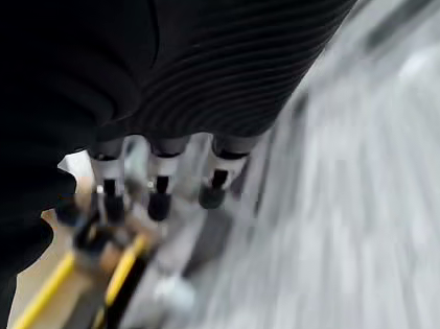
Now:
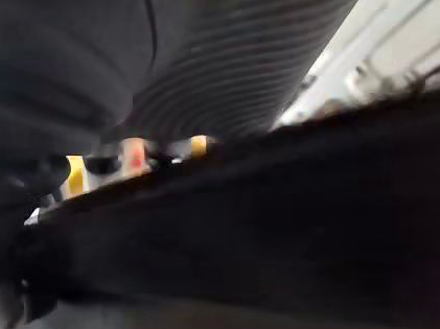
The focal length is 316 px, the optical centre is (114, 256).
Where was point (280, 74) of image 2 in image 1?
on the gripper
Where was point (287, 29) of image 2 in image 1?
on the gripper
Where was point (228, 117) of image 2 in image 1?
on the gripper
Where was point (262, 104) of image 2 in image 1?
on the gripper
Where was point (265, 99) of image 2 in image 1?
on the gripper
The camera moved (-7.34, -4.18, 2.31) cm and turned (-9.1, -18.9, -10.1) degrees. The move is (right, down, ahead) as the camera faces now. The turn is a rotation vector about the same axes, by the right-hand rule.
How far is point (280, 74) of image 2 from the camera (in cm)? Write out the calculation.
Same point in image 1: it moves with the camera, so can't triangulate
Depth by eye ≈ 8.5 cm
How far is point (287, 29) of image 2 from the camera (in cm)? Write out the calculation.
Same point in image 1: it moves with the camera, so can't triangulate
Depth by eye ≈ 7.3 cm
